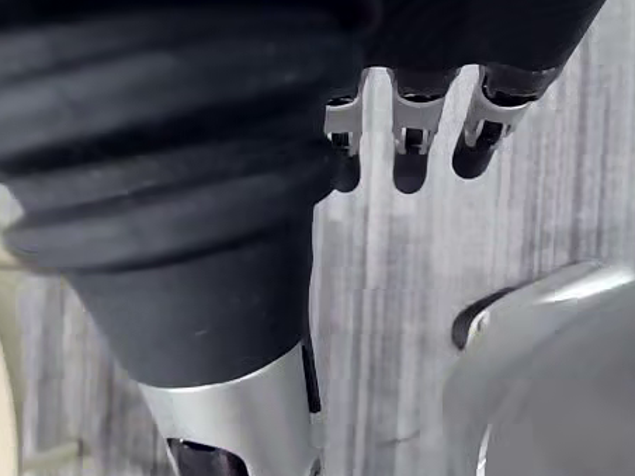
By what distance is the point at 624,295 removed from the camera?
17.3cm

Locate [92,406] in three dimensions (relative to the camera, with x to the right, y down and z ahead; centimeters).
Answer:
(-42.6, 32.0, 80.1)

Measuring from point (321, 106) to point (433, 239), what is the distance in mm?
531

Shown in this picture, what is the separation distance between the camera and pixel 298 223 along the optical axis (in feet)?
0.208

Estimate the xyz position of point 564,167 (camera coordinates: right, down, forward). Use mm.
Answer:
(300, -85, 514)

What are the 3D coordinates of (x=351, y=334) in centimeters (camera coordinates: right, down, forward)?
(5.0, 14.1, 60.7)

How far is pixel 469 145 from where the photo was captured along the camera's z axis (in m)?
0.161

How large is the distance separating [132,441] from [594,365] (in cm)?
80.4

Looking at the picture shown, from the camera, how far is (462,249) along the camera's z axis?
550mm

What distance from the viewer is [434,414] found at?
0.540m

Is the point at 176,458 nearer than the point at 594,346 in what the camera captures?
Yes

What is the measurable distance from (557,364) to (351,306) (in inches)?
17.70

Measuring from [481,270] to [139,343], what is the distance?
1.742 ft

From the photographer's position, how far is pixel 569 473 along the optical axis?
14.2 centimetres

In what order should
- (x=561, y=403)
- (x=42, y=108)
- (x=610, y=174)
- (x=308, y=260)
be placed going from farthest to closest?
1. (x=610, y=174)
2. (x=561, y=403)
3. (x=308, y=260)
4. (x=42, y=108)

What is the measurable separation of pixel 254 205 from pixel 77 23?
0.99 inches

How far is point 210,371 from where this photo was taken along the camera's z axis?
6.2 cm

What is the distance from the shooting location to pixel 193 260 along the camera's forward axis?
0.185 ft

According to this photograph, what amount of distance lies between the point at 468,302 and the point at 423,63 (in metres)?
0.496

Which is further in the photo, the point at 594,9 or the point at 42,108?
the point at 594,9

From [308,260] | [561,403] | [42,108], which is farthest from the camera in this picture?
[561,403]

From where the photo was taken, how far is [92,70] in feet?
0.155

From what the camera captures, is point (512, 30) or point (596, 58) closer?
point (512, 30)
